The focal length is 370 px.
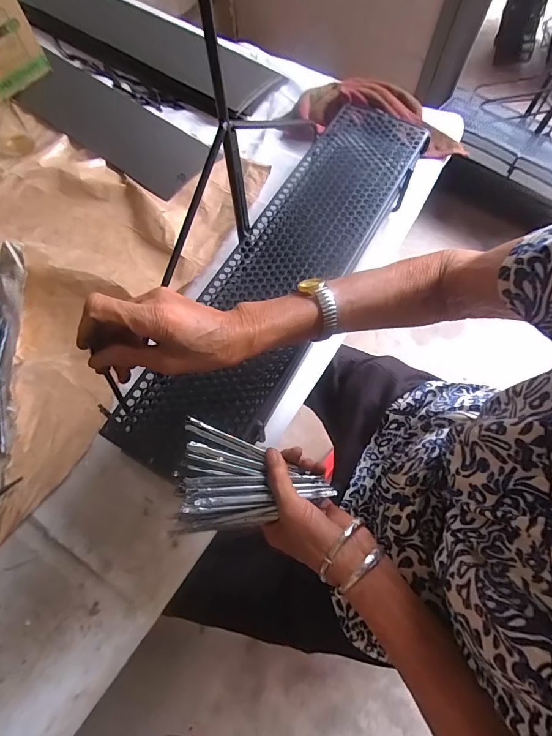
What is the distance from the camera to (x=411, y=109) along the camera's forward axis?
28.81 inches

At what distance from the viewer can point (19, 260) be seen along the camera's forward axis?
21.46 inches

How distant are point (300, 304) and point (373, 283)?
8.0cm

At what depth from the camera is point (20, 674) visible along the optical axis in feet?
1.26

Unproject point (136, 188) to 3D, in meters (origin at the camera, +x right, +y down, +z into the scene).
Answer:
(-0.237, -0.305, 0.631)

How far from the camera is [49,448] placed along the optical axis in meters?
0.48

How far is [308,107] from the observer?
0.72 meters

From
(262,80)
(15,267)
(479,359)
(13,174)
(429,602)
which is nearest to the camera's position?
(429,602)

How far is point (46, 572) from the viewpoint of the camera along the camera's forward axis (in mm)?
424

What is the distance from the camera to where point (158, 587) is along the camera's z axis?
421 millimetres

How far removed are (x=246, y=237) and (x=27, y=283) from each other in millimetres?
332

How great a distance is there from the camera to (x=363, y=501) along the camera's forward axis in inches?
19.40

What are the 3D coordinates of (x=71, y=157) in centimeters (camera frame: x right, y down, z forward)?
(-37.2, -38.3, 67.9)

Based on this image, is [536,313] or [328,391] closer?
[536,313]

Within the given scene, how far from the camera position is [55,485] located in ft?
1.50

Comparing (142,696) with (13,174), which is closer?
(13,174)

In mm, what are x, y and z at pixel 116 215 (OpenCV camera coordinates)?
(-268, -255, 625)

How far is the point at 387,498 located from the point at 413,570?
8.4 cm

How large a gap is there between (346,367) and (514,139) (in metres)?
1.46

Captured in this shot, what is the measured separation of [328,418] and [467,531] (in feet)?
1.01

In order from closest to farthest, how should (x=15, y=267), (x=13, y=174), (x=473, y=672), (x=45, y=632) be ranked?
1. (x=473, y=672)
2. (x=45, y=632)
3. (x=15, y=267)
4. (x=13, y=174)

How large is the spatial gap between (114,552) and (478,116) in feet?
6.05

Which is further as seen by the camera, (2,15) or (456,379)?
(456,379)
